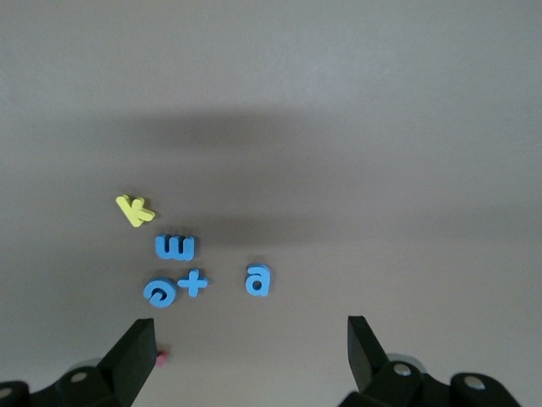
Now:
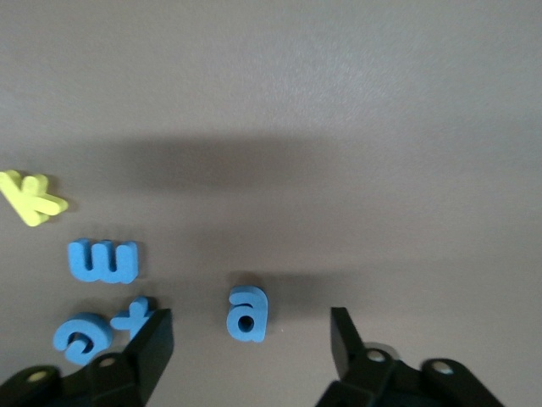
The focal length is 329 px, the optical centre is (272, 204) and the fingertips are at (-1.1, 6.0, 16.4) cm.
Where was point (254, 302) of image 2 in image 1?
[262, 273]
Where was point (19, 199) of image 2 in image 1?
[130, 212]
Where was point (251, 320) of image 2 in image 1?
[260, 283]
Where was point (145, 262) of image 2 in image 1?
[198, 248]
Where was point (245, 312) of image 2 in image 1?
[256, 278]
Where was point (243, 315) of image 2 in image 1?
[255, 280]
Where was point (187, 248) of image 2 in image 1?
[223, 241]
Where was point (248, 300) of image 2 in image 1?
[258, 271]
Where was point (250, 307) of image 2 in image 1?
[259, 275]
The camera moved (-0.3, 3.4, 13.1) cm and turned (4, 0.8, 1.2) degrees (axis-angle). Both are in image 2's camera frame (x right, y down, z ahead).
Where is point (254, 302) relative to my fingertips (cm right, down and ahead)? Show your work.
In image 1: (262, 273)
Lens distortion: small
Corrected for the turn = (262, 273) rotated by (-4, -0.8, -1.2) degrees = (259, 298)
Shift in x = 259 - 254 = 5 px, too small to triangulate
Depth by eye ≈ 18.9 cm
Right of the camera = (x - centre x) * depth / focal length = (254 - 272) * 18.9 / 329 = -1.0 cm
Down from the camera = (y - centre y) * depth / focal length = (302 - 204) * 18.9 / 329 = 5.6 cm
From the fingertips = (right, down, depth) - fingertips = (-1.0, 5.6, 18.9) - (-1.1, 6.0, 16.4) = (0.1, -0.4, 2.5) cm
Would the fingertips close on that exact spot? no
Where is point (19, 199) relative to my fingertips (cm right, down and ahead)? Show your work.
In image 1: (130, 212)
Lens distortion: small
Corrected for the turn = (130, 212) rotated by (-4, -0.8, -1.2) degrees = (124, 238)
Shift in x = 124 - 19 = 105 px
Pixels from centre = 124 - 272 = -148 px
Depth = (focal length * move right - pixels from centre * move ahead) / shift = (329 * (-0.3) - (-148) * 13.1) / 105 = (-98.7 - (-1938.8)) / 105 = 1840.1 / 105 = 17.5 cm
Right of the camera = (x - centre x) * depth / focal length = (19 - 272) * 17.5 / 329 = -13.5 cm
Down from the camera = (y - centre y) * depth / focal length = (199 - 204) * 17.5 / 329 = -0.3 cm
From the fingertips = (right, down, depth) - fingertips = (-13.5, -0.3, 17.5) - (-1.1, 6.0, 16.4) = (-12.4, -6.3, 1.1) cm
Would the fingertips close on that exact spot? no
